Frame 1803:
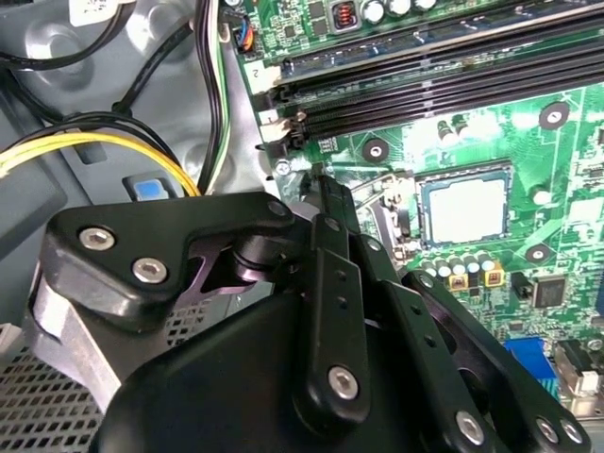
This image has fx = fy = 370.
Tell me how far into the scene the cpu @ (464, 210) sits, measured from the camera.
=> By my estimate, the cpu @ (464, 210) is 17.7 cm from the camera.
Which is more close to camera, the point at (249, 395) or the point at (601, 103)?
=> In the comparison between the point at (249, 395) and the point at (601, 103), the closer to the camera is the point at (249, 395).
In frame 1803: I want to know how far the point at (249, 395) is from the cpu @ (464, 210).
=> The 3D distance between the point at (249, 395) and the cpu @ (464, 210) comes to 14.9 cm.
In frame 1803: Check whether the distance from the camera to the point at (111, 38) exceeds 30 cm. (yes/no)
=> No
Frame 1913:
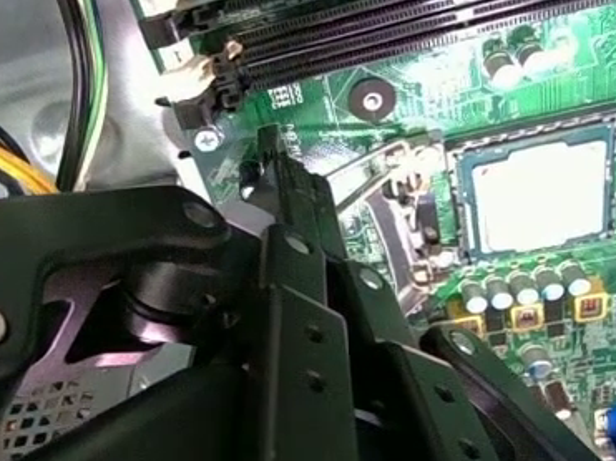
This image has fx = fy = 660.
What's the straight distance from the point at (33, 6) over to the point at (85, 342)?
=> Straight-line distance, the point at (33, 6) to the point at (85, 342): 10.1 cm.
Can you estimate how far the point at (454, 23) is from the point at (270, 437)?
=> The point at (270, 437) and the point at (454, 23) are 11.3 cm apart.
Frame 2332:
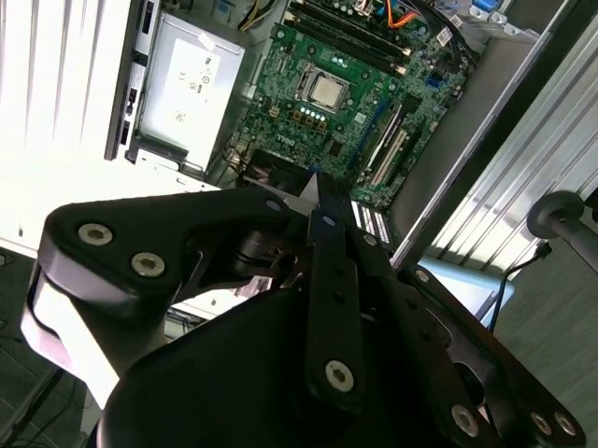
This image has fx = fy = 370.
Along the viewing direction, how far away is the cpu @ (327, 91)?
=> The estimated depth of the cpu @ (327, 91) from the camera is 48.4 cm.
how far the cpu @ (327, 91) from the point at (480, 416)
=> Between the cpu @ (327, 91) and the point at (480, 416), the distance is 46.4 cm.
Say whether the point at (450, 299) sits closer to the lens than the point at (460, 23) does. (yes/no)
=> Yes
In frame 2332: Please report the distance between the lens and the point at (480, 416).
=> The distance from the camera to the point at (480, 416) comes out to 6.9 cm.
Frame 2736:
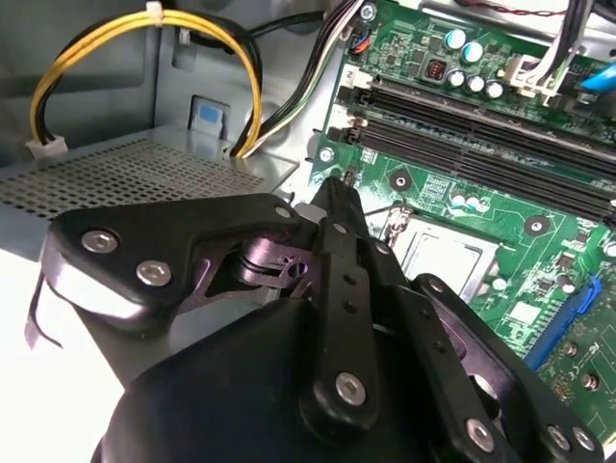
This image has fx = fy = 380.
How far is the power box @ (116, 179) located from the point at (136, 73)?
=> A straight line from the power box @ (116, 179) to the point at (136, 73) would be 9.3 cm long.
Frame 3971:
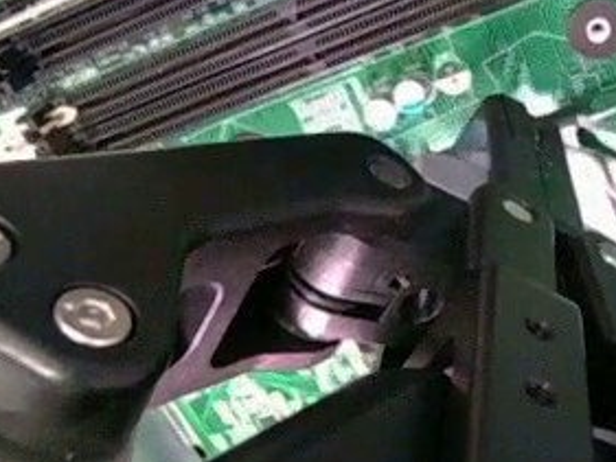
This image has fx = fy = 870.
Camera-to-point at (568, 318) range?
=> The camera depth at the point at (568, 318) is 9.5 cm.
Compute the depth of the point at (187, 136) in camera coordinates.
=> From the lens, the point at (187, 136) is about 18.9 cm away.
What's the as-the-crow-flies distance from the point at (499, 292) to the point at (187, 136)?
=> The point at (499, 292) and the point at (187, 136) sit about 10.9 cm from each other.
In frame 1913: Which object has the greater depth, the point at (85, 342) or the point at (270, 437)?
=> Of the pair the point at (85, 342) and the point at (270, 437), the one farther out is the point at (85, 342).
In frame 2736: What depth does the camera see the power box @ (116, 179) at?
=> From where the picture was taken, the power box @ (116, 179) is about 15.5 cm away.
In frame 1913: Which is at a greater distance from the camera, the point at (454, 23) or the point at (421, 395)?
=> For the point at (454, 23) versus the point at (421, 395), the deeper object is the point at (454, 23).
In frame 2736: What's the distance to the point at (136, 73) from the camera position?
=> The range from the camera to the point at (136, 73) is 21.5 cm.
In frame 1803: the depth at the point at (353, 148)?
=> The point at (353, 148) is at a depth of 17.1 cm.
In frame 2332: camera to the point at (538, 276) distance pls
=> The range from the camera to the point at (538, 276) is 167.0 cm.
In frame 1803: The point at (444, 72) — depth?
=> The distance between the lens and the point at (444, 72) is 14.8 cm.
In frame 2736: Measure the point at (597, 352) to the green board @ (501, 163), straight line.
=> The distance from the point at (597, 352) to the green board @ (501, 163) is 10.1 cm.
